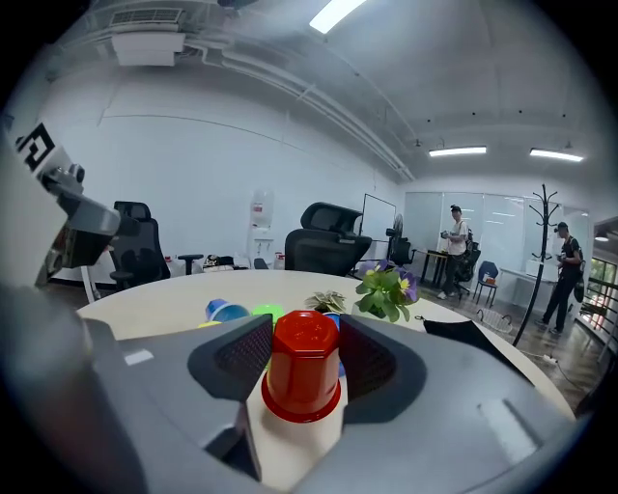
**Can you tell me which is farther away, the spot at column 288, row 157 or the spot at column 186, row 219?
A) the spot at column 186, row 219
B) the spot at column 288, row 157**
B) the spot at column 288, row 157

**the camera and the spot at column 244, row 124 less than 2.9 meters apart?
A) No
B) Yes**
B) Yes

**Camera-wise, the spot at column 320, row 256 or the spot at column 239, row 233, which is closer?
A) the spot at column 239, row 233
B) the spot at column 320, row 256**
B) the spot at column 320, row 256

**Estimate depth: the spot at column 318, row 320. Report lengths in metres.**
0.1 meters

**I'd like to know the distance between the spot at column 320, row 256 and the spot at column 239, row 233.
A) 1.4 meters
B) 3.0 meters
C) 0.3 meters
D) 0.7 meters**
A) 1.4 meters

**Is the spot at column 247, row 328 less than 0.04 meters from the camera?
A) Yes
B) No**
B) No

